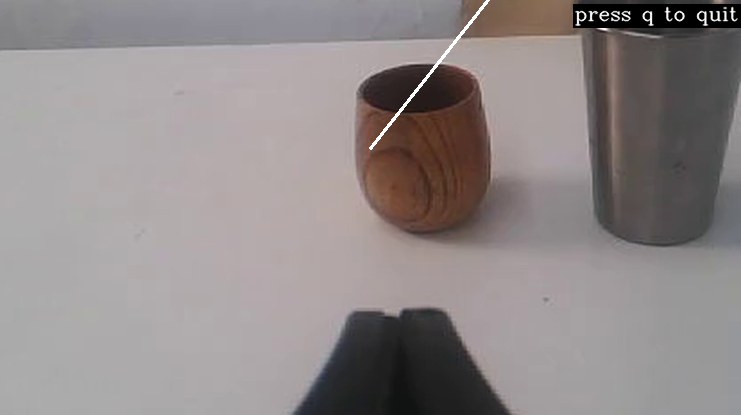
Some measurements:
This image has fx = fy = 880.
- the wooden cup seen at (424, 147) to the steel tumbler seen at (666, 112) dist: 11.3 centimetres
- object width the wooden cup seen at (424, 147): 6.9 centimetres
